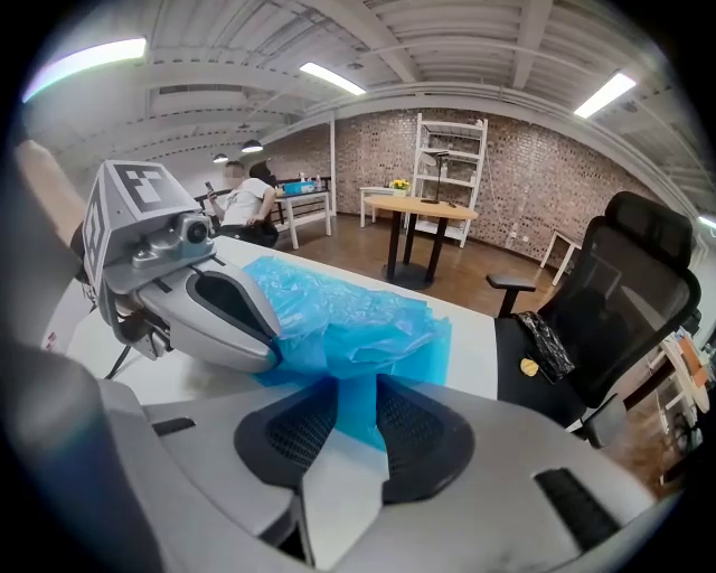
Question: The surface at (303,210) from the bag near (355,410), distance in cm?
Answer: 417 cm

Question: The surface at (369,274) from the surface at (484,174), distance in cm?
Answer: 276 cm

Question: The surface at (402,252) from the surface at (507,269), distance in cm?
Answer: 161 cm

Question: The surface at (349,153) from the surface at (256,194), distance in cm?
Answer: 306 cm

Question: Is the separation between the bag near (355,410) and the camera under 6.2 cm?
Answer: Nope

